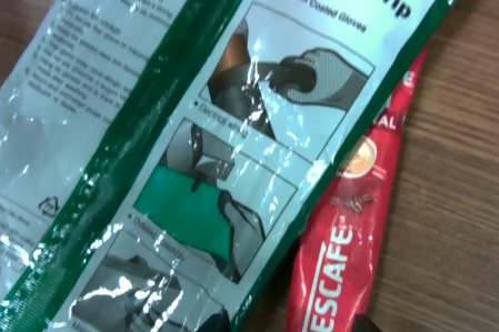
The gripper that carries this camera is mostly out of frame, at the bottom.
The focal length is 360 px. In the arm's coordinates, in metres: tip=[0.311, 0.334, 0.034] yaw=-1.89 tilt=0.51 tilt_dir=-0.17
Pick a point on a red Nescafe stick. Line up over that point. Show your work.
Red Nescafe stick: at (321, 300)
Going straight down, the gripper lands at: (297, 306)
Gap right in the image ~ 0.009 m
Gap up in the image ~ 0.002 m
Image right, in the arm's axes = (cos(yaw), sin(yaw)) = (cos(-1.89), sin(-1.89)) = (-0.314, -0.949)
Image up, in the arm's axes = (-sin(yaw), cos(yaw)) = (0.949, -0.314)
Move = gap right * image right + gap up * image up = 0.009 * (-0.314, -0.949) + 0.002 * (0.949, -0.314) = (-0.001, -0.009) m
Target = tip + move = (0.311, 0.334) + (-0.001, -0.009) = (0.310, 0.325) m
Distance to move = sqrt((-0.001)**2 + (-0.009)**2) = 0.009 m
Lined up before the move (within 0.02 m)? 0.009 < 0.02, so yes
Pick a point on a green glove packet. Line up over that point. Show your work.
Green glove packet: at (160, 167)
Going straight down, the gripper lands at: (297, 306)
Gap right in the image ~ -0.050 m
Gap up in the image ~ 0.049 m
Image right, in the arm's axes = (cos(yaw), sin(yaw)) = (cos(-1.89), sin(-1.89)) = (-0.314, -0.949)
Image up, in the arm's axes = (-sin(yaw), cos(yaw)) = (0.949, -0.314)
Move = gap right * image right + gap up * image up = -0.050 * (-0.314, -0.949) + 0.049 * (0.949, -0.314) = (0.062, 0.032) m
Target = tip + move = (0.311, 0.334) + (0.062, 0.032) = (0.373, 0.366) m
Distance to move = sqrt(0.062**2 + 0.032**2) = 0.070 m
Lined up before the move (within 0.02 m)? 0.070 >= 0.02, so no
